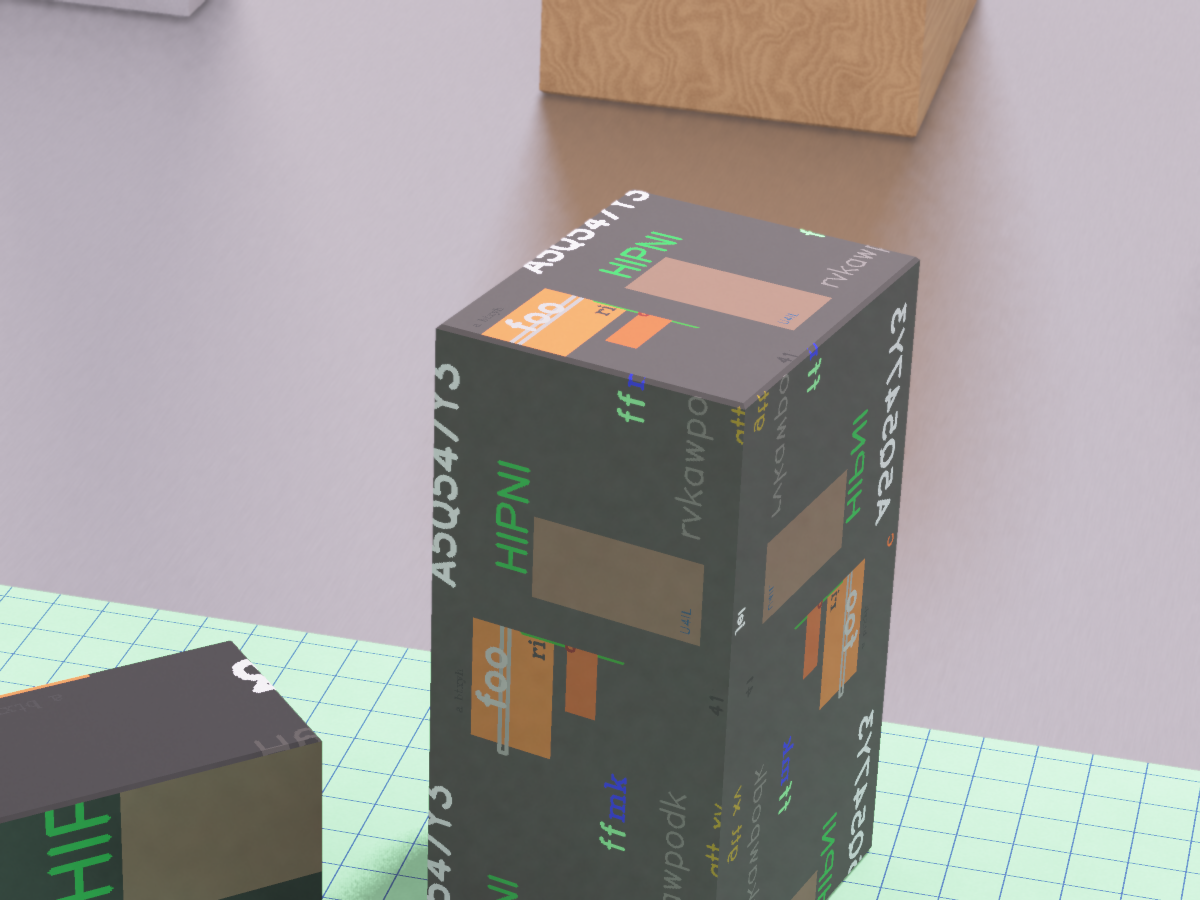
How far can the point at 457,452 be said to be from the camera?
2.183 ft

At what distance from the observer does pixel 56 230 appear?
320.7cm

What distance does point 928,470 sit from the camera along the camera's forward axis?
2838 mm

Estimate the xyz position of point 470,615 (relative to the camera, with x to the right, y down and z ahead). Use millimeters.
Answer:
(-25, 32, 679)

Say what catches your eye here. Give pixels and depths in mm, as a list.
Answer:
- box (666,561): 652 mm

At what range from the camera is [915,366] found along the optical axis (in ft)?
9.882

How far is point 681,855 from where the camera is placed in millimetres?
678

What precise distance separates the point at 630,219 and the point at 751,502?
8.5cm

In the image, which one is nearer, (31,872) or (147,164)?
(31,872)

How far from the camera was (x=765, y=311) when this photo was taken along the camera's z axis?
0.666 metres

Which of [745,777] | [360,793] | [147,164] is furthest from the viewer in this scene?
[147,164]

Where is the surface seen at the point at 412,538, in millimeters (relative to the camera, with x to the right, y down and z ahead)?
(-144, 68, 2705)

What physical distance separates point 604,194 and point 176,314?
478 millimetres

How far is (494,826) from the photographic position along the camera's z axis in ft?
2.289

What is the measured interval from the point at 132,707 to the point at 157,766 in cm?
2.3

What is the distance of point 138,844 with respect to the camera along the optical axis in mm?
696

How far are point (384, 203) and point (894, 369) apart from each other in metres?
2.617
